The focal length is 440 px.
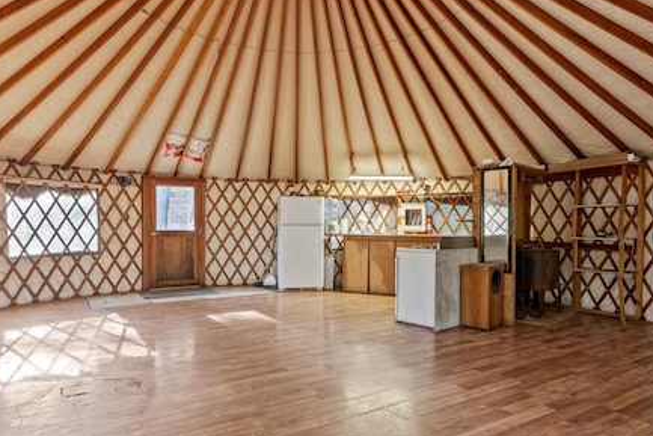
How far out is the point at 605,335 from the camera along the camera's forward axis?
12.8 ft

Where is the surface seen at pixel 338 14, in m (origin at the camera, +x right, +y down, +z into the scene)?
(0.10, -1.78, 3.92)

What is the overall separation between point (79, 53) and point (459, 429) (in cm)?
401

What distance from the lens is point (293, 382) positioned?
270 cm

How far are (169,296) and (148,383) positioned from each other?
3.16m

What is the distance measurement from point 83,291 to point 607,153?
647 cm

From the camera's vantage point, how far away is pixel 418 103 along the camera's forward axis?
4973 millimetres

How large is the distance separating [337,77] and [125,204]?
3386 mm

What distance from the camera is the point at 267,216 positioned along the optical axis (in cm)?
693

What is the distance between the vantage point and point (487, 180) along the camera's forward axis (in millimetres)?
4455

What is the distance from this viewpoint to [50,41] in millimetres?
3521

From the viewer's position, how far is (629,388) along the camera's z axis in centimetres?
262

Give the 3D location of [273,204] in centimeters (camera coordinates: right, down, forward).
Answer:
(-84, -20, 694)

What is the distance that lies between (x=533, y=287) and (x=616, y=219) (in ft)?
4.37

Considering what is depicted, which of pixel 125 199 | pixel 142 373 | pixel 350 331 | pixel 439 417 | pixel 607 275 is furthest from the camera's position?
pixel 125 199

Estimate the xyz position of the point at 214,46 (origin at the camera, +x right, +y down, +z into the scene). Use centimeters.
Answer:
(-105, -160, 416)

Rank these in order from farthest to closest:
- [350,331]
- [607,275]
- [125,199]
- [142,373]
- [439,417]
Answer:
1. [125,199]
2. [607,275]
3. [350,331]
4. [142,373]
5. [439,417]

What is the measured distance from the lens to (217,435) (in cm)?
202

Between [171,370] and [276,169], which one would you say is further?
[276,169]

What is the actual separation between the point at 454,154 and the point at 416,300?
2336 millimetres

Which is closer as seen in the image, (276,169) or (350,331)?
(350,331)

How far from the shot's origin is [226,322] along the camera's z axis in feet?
14.3

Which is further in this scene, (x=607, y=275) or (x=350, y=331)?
(x=607, y=275)
